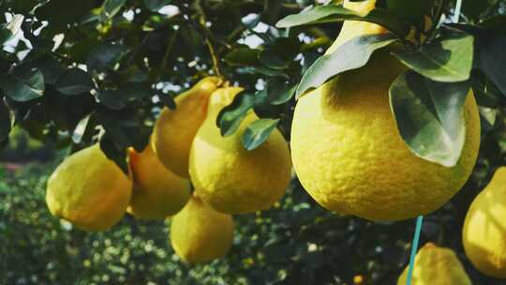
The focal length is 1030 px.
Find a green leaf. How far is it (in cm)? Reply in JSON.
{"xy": [346, 15], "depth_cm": 102.2}
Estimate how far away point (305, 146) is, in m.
1.076
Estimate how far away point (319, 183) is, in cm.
107.0
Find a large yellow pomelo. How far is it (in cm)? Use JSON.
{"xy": [237, 164], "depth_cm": 137.8}
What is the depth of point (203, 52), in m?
1.785
